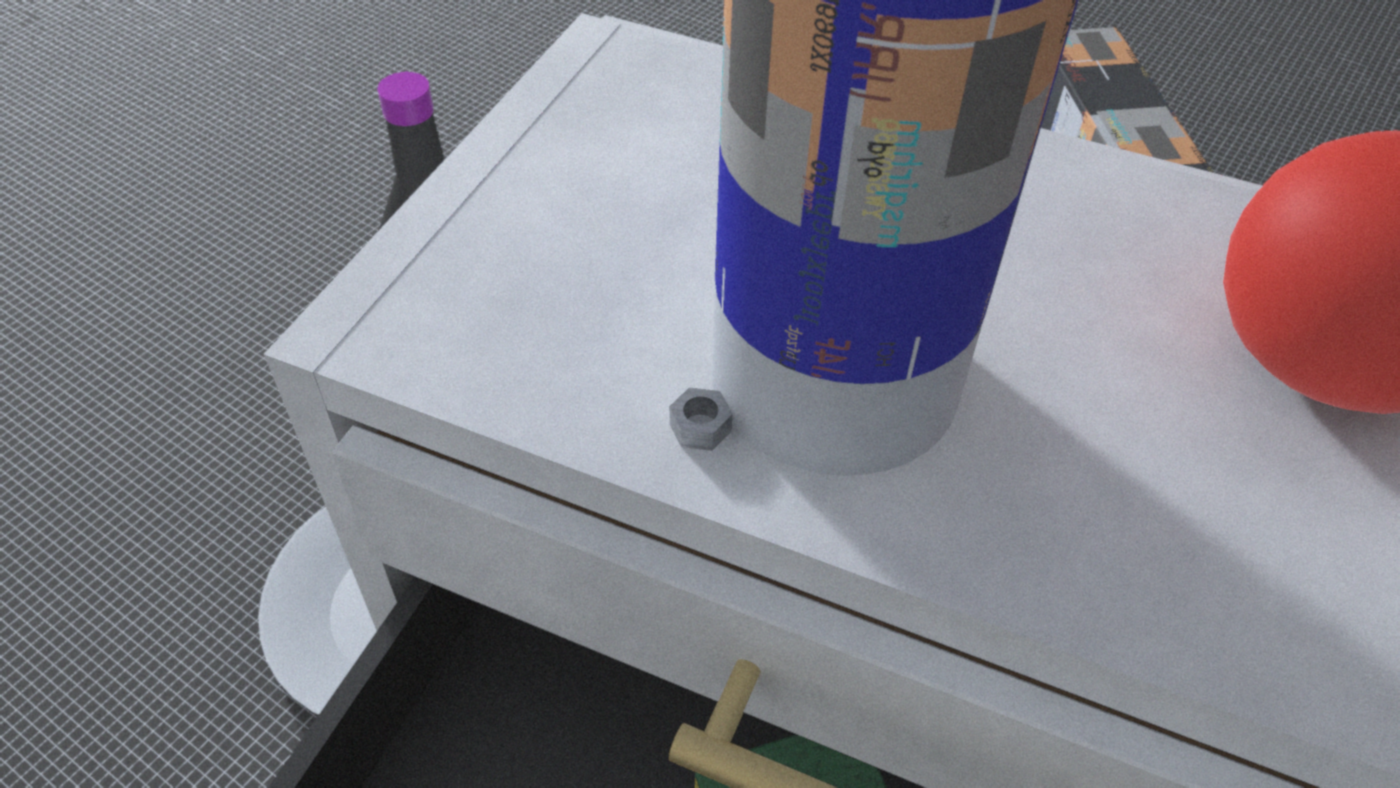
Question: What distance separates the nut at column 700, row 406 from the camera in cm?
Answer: 33.7

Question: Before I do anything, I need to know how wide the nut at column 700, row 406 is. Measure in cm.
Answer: 1.8

